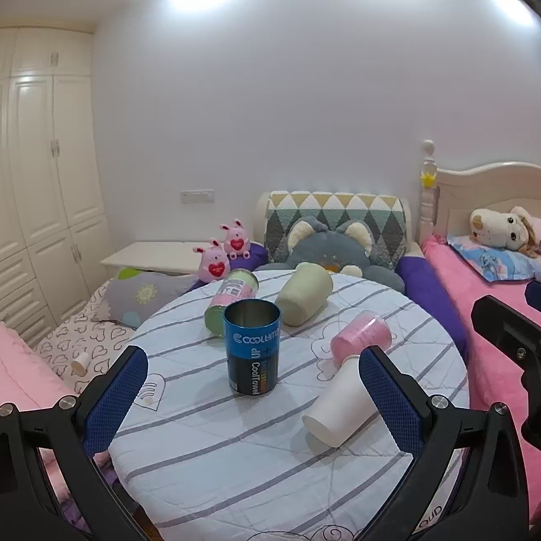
> Across, is the blue metal cup at (253,348) bigger than 10 centimetres?
nope
> the pink cup at (361,337) vs the round table at (241,466), which is further away
Checking the pink cup at (361,337) against the round table at (241,466), the farther from the camera turns out to be the pink cup.
> closer one? the blue metal cup at (253,348) / the grey cat cushion at (328,250)
For the blue metal cup at (253,348) versus the grey cat cushion at (328,250), closer to the camera is the blue metal cup.
> Okay, the pale green cup at (305,294) versus the white paper cup at (338,406): which one's closer to the camera?
Between the white paper cup at (338,406) and the pale green cup at (305,294), the nearer to the camera turns out to be the white paper cup.
